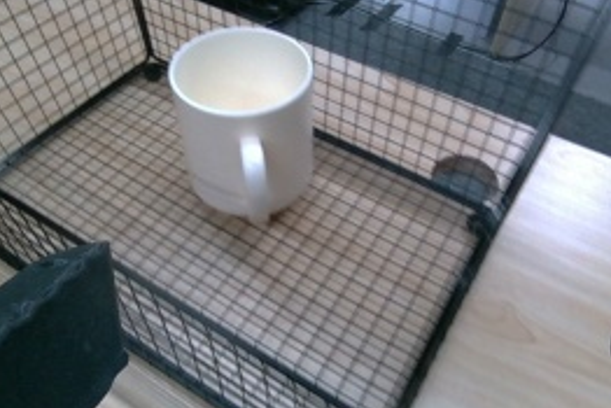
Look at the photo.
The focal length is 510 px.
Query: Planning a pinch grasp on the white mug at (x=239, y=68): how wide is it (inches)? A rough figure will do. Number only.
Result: 3
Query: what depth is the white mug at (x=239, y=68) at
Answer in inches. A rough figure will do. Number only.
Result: 13
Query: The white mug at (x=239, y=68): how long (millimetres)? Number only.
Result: 116
